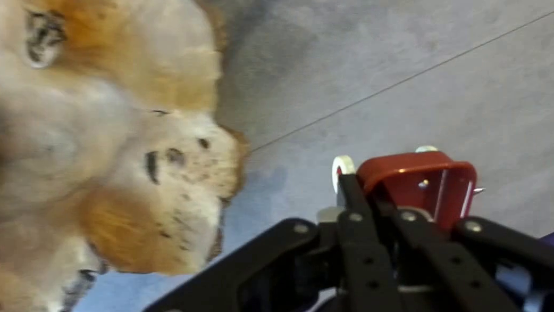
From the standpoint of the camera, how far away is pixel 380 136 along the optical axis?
32.2 centimetres

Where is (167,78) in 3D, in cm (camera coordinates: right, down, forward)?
(-6.7, -4.8, 24.1)

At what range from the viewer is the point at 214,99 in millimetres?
227

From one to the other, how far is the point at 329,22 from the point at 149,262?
21.4 cm

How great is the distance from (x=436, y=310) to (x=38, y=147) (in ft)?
0.900

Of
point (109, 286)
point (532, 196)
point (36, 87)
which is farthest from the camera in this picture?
point (532, 196)

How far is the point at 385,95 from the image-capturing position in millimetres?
307

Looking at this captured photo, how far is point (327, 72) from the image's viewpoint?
29.2 cm

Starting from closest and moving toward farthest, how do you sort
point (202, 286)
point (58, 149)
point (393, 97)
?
point (202, 286) → point (58, 149) → point (393, 97)

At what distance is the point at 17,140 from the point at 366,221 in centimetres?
25.1

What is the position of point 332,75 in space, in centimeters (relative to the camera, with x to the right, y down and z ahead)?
(4.2, -6.1, 29.3)

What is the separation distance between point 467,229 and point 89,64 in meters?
0.221

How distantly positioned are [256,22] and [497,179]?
0.265m

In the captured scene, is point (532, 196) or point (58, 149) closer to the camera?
point (58, 149)

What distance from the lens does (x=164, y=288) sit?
35.5cm

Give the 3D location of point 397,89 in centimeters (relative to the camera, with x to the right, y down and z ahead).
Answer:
(9.5, -5.2, 30.6)

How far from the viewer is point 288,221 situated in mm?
122

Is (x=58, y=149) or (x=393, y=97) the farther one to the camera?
(x=393, y=97)

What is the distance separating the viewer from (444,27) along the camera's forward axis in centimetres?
29.0

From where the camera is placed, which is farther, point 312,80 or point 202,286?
point 312,80

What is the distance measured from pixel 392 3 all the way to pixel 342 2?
0.037 metres

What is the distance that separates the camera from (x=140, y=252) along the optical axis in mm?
281

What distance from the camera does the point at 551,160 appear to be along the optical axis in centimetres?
36.0
